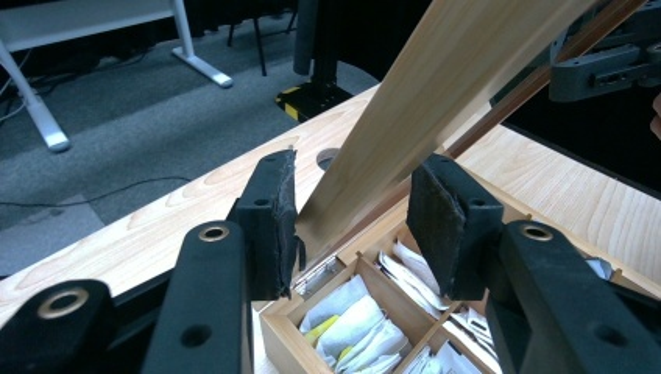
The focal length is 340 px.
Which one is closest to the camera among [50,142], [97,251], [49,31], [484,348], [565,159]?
[484,348]

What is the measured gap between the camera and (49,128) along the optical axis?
53.18 inches

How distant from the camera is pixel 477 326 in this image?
22.6cm

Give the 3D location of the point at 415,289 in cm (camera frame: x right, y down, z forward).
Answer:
(6.6, 7.8, 26.1)

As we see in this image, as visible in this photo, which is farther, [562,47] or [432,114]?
[562,47]

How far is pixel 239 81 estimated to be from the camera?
178.8 cm

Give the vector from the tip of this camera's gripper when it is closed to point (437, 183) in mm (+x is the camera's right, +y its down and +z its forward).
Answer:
(19, -3, -21)

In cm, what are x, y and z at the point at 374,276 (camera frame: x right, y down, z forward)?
(3.1, 6.3, 23.8)

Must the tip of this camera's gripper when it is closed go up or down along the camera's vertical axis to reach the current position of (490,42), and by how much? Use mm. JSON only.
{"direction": "up", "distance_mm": 25}

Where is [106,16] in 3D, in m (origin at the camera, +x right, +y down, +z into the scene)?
(-1.020, -0.781, 1.530)

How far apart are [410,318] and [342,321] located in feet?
0.152

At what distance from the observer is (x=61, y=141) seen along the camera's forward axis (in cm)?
130.6

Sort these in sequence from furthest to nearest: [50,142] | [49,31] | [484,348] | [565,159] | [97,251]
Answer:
1. [49,31]
2. [50,142]
3. [565,159]
4. [97,251]
5. [484,348]

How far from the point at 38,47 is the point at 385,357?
2.071 metres

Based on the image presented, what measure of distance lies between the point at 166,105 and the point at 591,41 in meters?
1.685

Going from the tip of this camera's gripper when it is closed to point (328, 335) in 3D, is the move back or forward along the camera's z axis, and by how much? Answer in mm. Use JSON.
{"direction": "forward", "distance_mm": 116}

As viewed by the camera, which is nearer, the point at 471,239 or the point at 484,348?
the point at 471,239

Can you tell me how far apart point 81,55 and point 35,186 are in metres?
0.858

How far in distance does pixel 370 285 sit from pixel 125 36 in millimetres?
2147

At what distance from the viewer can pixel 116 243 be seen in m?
0.317

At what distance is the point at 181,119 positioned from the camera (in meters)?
1.521

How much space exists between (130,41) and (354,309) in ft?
7.102

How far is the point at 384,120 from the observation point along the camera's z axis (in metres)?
0.075

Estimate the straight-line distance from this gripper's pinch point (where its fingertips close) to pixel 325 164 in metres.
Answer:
0.311

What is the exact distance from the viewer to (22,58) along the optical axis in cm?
148.3

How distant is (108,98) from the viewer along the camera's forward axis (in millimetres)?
1584

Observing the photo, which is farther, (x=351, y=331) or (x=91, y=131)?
(x=91, y=131)
